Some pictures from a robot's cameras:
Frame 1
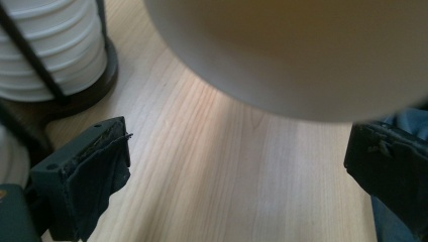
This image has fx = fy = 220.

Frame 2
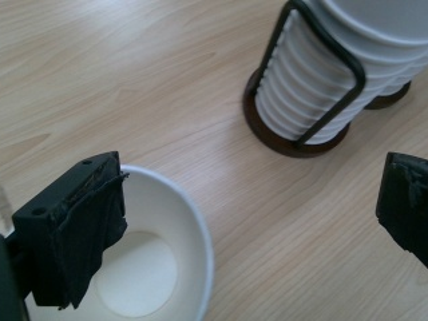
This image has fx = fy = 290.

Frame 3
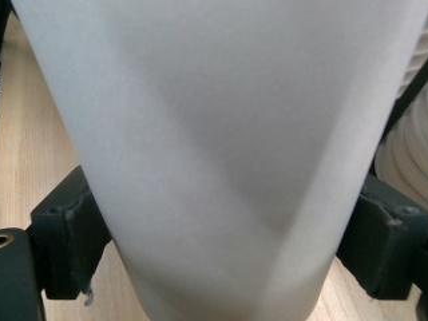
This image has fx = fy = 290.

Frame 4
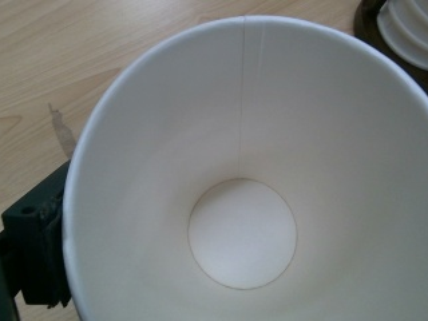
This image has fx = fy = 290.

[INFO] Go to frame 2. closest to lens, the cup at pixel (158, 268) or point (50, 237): Point (50, 237).
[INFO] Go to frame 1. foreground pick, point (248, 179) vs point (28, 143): Point (28, 143).
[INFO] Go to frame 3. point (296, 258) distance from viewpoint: 6.6 centimetres.
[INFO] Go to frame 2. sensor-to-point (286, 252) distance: 23.6 centimetres.
